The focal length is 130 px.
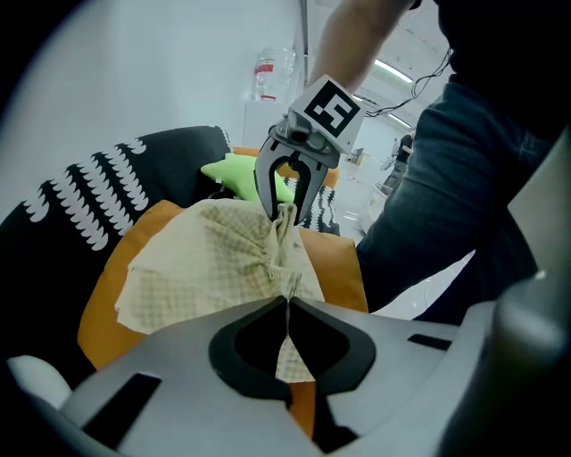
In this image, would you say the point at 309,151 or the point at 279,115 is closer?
the point at 309,151

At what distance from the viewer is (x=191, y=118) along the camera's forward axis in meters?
0.385

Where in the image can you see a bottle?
(266, 76)

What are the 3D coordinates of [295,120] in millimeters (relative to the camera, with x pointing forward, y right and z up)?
(133, 12, 128)

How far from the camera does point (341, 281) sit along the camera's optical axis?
19.6 cm

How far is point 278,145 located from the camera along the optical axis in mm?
164

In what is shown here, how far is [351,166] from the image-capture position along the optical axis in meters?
3.322

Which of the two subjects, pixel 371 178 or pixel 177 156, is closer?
pixel 177 156

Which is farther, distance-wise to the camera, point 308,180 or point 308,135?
point 308,180

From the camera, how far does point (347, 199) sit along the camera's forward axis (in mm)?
2515

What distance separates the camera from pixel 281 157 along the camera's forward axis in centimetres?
17.1

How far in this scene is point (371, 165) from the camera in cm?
354.0

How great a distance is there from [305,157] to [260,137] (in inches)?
38.45

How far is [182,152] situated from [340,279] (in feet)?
1.822

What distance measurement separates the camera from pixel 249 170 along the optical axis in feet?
1.523

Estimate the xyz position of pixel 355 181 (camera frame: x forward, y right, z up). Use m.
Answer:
(2.932, 1.671, 1.157)

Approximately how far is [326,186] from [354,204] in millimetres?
2066

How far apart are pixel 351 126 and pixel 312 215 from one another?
396 millimetres
